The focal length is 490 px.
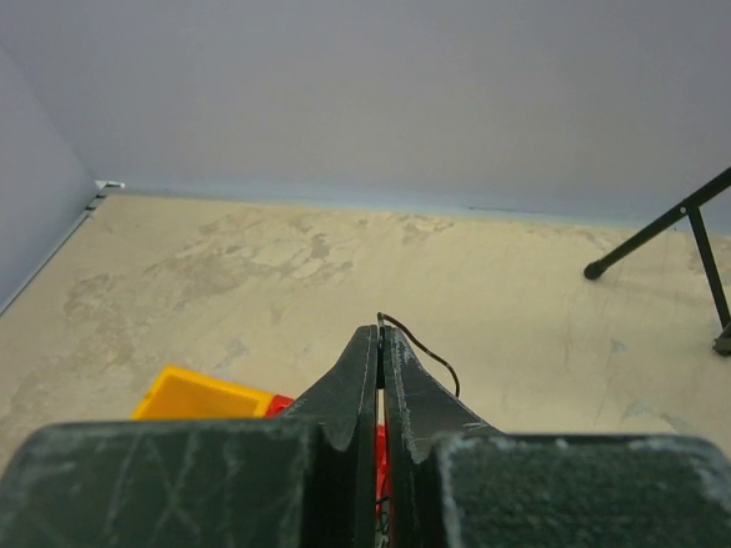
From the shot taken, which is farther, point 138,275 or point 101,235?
point 101,235

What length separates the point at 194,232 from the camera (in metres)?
0.724

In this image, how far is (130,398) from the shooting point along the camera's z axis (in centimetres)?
55.1

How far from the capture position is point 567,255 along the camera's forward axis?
0.589 meters

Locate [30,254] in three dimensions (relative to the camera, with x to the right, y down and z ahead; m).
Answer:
(-0.516, -0.031, 0.772)

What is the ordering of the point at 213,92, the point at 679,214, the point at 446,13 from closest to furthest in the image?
1. the point at 679,214
2. the point at 446,13
3. the point at 213,92

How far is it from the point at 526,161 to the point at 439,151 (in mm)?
112

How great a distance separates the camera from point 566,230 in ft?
2.024

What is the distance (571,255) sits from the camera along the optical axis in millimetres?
588

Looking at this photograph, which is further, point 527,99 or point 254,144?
point 254,144

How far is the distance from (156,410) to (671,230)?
614 mm

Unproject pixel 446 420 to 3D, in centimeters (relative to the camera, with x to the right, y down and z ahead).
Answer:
(1.3, 2.4, 7.9)

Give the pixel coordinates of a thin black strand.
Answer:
(426, 350)

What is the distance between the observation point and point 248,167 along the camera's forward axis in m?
0.749

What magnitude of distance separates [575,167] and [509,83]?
140 millimetres

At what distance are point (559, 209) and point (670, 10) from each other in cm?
25.3

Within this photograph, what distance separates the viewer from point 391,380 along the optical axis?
0.332ft

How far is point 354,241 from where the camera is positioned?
66.1cm
